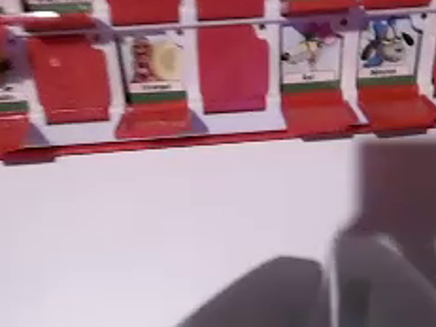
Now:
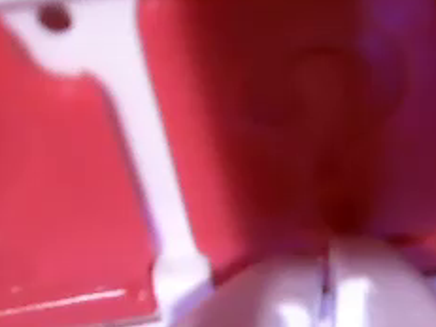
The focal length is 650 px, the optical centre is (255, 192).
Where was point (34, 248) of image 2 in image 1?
[240, 81]
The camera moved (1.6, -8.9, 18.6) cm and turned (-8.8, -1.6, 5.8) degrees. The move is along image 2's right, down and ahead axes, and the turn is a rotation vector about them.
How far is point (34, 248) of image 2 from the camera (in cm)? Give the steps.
Match in image 1: (240, 81)
Lens distortion: small
Without the rotation = (240, 81) rotated by (8.8, 1.6, -5.8) degrees = (241, -24)
Shift in y = -24 - 248 = -272 px
Pixels from centre = -24 - 192 = -216 px
Depth = (focal length * move down - pixels from centre * move ahead) / shift = (650 * (-8.9) - (-216) * 18.6) / (-272) = (-5785 - (-4017.6)) / (-272) = -1767.4 / (-272) = 6.5 cm
